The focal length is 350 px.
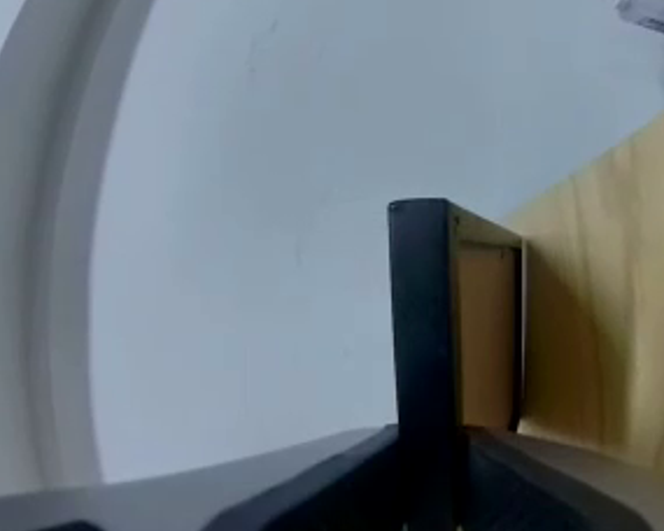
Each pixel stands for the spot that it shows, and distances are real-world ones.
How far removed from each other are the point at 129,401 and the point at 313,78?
23.06 inches

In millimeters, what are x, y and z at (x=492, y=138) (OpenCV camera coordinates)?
(243, -202, 488)

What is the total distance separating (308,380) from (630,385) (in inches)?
16.93

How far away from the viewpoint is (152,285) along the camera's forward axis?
544 millimetres

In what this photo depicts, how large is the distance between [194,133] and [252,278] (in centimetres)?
25.4

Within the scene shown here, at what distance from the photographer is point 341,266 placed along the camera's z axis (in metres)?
0.51

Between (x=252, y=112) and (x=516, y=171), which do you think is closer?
(x=516, y=171)

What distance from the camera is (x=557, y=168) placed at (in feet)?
1.53

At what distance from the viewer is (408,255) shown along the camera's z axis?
96 millimetres

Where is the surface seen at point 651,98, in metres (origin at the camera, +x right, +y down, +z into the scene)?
(0.584, -0.327, 0.446)

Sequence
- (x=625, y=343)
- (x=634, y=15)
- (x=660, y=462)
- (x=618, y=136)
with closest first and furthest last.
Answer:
(x=660, y=462)
(x=625, y=343)
(x=634, y=15)
(x=618, y=136)

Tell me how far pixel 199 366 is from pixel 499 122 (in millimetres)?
595

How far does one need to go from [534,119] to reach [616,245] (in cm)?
45.9

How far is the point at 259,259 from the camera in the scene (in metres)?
0.52

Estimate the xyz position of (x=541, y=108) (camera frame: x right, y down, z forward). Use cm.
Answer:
(33.5, -26.7, 47.9)

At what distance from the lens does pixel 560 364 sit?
7.17 inches

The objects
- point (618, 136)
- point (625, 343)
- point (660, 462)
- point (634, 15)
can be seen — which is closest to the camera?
point (660, 462)

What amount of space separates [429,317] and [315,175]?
455 millimetres

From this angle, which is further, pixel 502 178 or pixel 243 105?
pixel 243 105

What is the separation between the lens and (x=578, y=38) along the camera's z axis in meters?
0.48

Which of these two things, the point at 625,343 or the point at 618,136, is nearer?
the point at 625,343

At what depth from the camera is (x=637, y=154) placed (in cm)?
11.1

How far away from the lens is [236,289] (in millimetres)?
525
